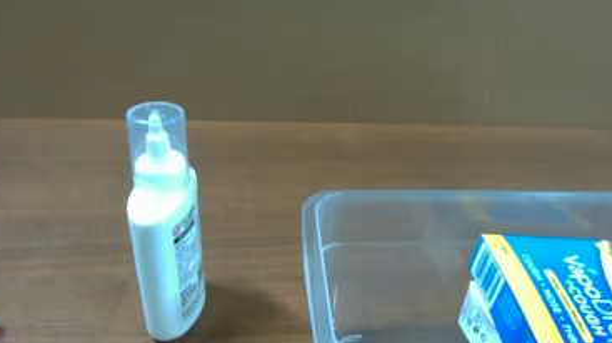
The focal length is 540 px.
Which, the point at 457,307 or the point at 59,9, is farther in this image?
the point at 59,9

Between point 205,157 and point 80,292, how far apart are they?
21.2 centimetres

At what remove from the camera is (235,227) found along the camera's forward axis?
44.3 cm

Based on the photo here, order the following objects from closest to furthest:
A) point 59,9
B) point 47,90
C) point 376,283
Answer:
1. point 376,283
2. point 59,9
3. point 47,90

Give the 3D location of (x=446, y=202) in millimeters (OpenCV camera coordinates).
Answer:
(78, 17, 300)

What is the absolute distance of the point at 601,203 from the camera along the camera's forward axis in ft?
1.005

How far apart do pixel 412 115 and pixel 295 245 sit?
11.03 inches

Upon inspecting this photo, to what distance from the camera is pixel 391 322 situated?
1.125 feet

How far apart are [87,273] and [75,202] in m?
0.106

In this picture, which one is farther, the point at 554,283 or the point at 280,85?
the point at 280,85

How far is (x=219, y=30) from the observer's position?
57.8 centimetres

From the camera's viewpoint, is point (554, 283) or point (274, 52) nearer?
point (554, 283)

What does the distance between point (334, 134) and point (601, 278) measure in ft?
1.214

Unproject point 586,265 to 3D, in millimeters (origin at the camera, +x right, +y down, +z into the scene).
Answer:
(151, 51, 283)

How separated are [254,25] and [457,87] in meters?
0.239

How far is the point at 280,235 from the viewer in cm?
43.3

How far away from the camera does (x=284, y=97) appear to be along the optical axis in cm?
61.8

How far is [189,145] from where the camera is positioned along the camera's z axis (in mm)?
571

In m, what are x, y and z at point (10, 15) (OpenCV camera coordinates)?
(-0.300, -0.158, 0.564)

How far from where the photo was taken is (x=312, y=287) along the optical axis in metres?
0.235

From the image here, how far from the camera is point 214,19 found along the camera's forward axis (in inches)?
22.51

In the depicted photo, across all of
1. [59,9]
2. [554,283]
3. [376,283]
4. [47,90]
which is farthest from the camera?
[47,90]

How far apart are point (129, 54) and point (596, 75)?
526mm
